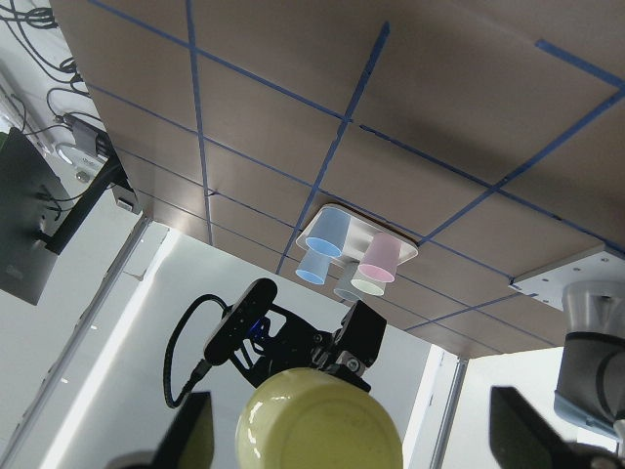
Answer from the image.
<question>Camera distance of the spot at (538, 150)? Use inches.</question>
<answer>22.1</answer>
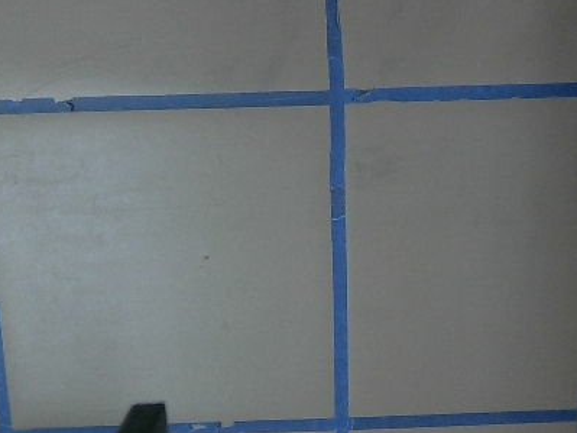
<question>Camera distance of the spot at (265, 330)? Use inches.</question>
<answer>19.4</answer>
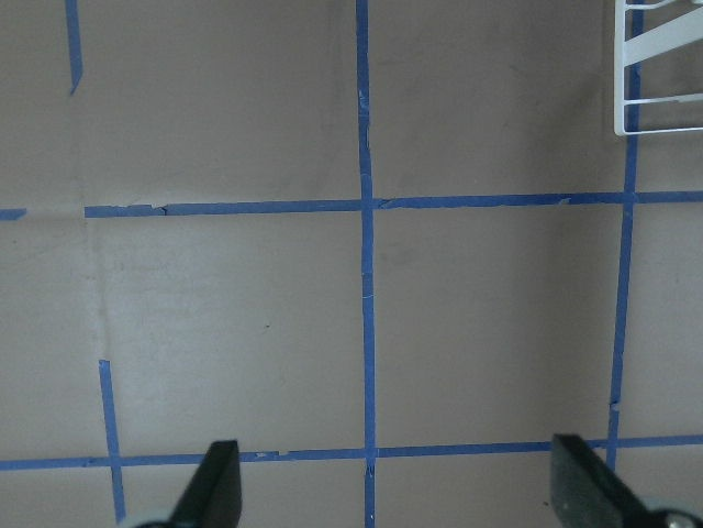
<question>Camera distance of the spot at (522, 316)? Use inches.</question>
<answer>18.8</answer>
